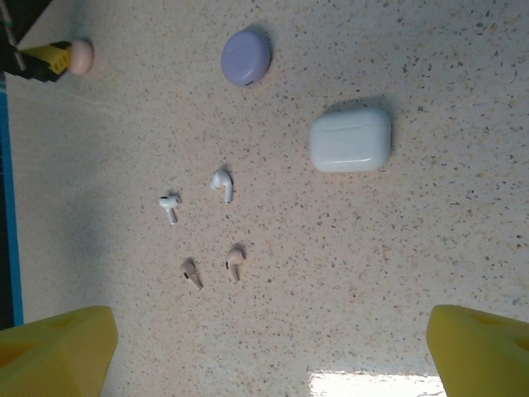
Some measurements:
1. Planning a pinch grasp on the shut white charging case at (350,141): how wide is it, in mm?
Looks like 58 mm.
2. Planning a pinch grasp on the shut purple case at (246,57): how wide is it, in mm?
Looks like 49 mm.
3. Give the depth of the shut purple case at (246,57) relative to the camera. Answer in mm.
Roughly 283 mm.
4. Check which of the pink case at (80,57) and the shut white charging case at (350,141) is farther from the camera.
It's the pink case.
